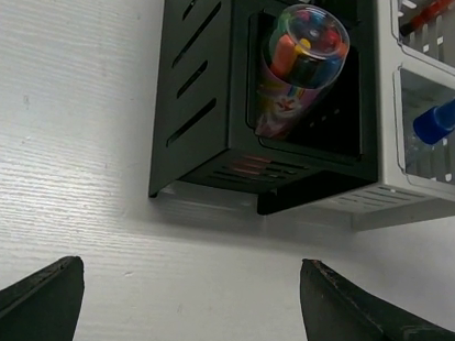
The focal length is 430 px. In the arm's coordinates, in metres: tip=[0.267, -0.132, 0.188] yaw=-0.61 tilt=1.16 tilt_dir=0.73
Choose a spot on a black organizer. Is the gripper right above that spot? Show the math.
Black organizer: pixel (219, 20)
Spot straight below the gripper: (80, 291)
Error right in the picture ≈ 0.044 m
Error up in the picture ≈ 0.153 m
Picture right, in the arm's axes = (cos(yaw), sin(yaw)) = (cos(-0.61), sin(-0.61)) = (0.820, -0.573)
Picture up, in the arm's axes = (-sin(yaw), cos(yaw)) = (0.573, 0.820)
Move = error right × picture right + error up × picture up = 0.044 × (0.820, -0.573) + 0.153 × (0.573, 0.820) = (0.124, 0.100) m
New position = tip + move = (0.267, -0.132) + (0.124, 0.100) = (0.391, -0.032) m
Length of the move = √(0.124² + 0.100²) = 0.159 m
Lined up (within 0.02 m)? 0.159 ≥ 0.02, so no
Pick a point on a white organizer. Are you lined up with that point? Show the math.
White organizer: pixel (426, 67)
Spot straight below the gripper: (80, 291)
Error right in the picture ≈ 0.200 m
Error up in the picture ≈ 0.156 m
Picture right, in the arm's axes = (cos(yaw), sin(yaw)) = (cos(-0.61), sin(-0.61)) = (0.820, -0.573)
Picture up, in the arm's axes = (-sin(yaw), cos(yaw)) = (0.573, 0.820)
Move = error right × picture right + error up × picture up = 0.200 × (0.820, -0.573) + 0.156 × (0.573, 0.820) = (0.253, 0.013) m
New position = tip + move = (0.267, -0.132) + (0.253, 0.013) = (0.520, -0.119) m
Length of the move = √(0.253² + 0.013²) = 0.253 m
Lined up (within 0.02 m)? 0.253 ≥ 0.02, so no
